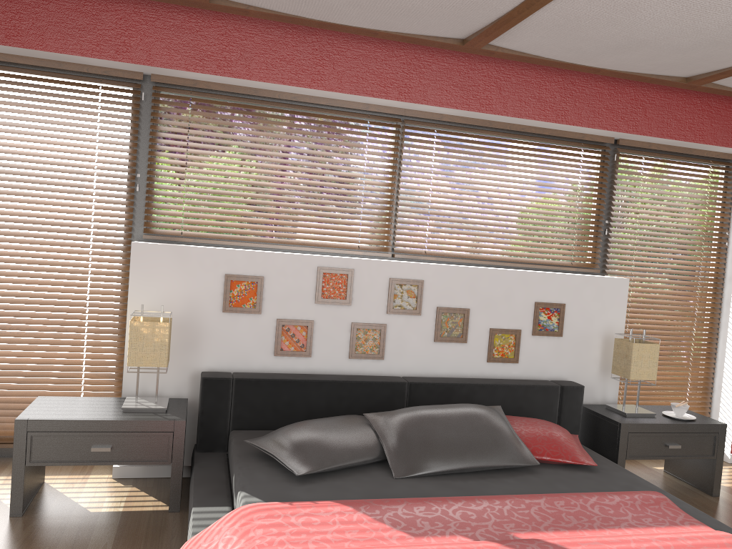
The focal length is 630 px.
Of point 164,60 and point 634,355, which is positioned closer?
point 164,60

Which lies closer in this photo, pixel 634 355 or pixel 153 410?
pixel 153 410

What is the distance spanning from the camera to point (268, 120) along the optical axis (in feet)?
11.8

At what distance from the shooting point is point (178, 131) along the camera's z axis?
3.45m

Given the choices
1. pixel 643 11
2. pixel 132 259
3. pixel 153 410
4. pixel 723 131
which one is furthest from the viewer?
pixel 723 131

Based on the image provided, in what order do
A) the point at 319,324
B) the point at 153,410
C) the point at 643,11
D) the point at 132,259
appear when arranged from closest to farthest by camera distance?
the point at 643,11
the point at 153,410
the point at 132,259
the point at 319,324

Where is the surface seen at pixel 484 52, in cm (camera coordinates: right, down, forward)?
(64, -120, 342)

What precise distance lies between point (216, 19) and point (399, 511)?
257 centimetres

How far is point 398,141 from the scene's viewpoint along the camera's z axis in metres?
3.81

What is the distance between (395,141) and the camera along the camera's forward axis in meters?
3.81

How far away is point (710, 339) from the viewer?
14.6 ft

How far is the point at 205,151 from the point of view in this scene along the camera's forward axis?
11.5 ft

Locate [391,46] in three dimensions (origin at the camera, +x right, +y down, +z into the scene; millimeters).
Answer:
(142, -1273, 3546)

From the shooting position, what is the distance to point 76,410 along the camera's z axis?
2.88 metres

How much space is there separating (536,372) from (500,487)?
4.13ft

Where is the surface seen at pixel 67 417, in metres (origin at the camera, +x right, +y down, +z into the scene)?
(-1.30, 0.63, 2.76)

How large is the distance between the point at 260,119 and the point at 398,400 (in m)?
1.76

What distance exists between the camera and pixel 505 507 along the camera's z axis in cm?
235

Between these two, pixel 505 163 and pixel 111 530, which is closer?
pixel 111 530

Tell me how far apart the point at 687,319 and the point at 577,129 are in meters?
1.56

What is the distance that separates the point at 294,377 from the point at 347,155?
133cm

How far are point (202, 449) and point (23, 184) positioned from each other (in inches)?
66.4

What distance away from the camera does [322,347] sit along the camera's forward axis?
11.3 feet
